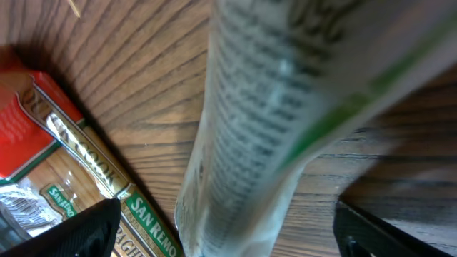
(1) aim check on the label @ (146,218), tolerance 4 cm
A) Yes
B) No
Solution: B
